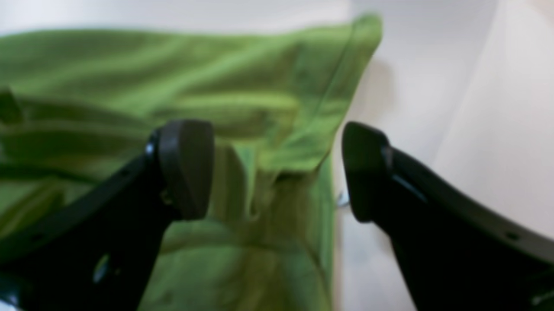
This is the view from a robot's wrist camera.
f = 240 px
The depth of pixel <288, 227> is 0.124 meters.
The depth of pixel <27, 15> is 0.130 meters.
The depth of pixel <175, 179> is 0.076 meters.
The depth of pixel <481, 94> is 0.184 meters.
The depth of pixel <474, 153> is 0.180 meters.
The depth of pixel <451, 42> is 0.182 meters.
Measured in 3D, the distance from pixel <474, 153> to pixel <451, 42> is 0.088 meters.
